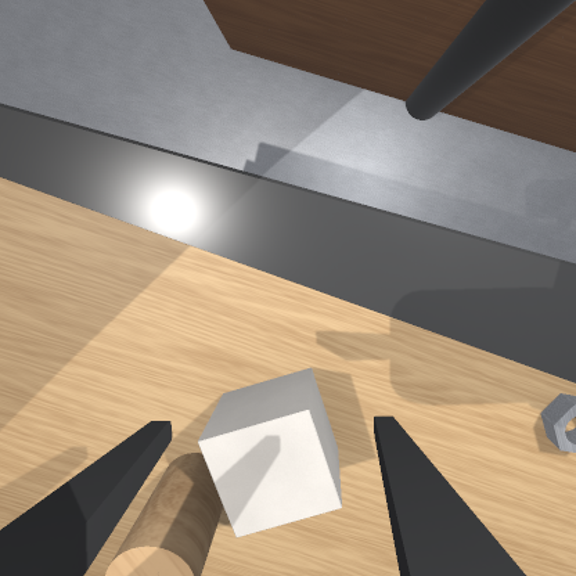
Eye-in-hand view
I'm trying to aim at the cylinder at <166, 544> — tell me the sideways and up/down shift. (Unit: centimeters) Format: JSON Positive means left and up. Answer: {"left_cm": 6.1, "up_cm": -9.0}
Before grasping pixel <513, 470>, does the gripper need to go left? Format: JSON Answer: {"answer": false}
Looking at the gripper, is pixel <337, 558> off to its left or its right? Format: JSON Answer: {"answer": "right"}
